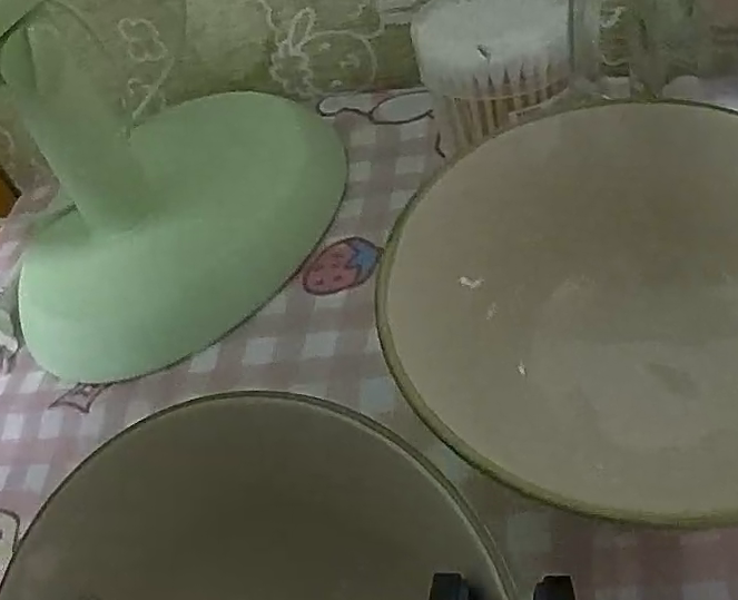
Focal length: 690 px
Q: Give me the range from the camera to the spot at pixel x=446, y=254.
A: 6.6 inches.
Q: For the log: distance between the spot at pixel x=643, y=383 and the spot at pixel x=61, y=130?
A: 9.3 inches.
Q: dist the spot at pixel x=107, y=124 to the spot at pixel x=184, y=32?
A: 3.8 inches.
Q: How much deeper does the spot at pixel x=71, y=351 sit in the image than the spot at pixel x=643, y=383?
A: 4.0 inches.
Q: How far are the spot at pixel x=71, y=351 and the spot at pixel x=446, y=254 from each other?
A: 7.0 inches.
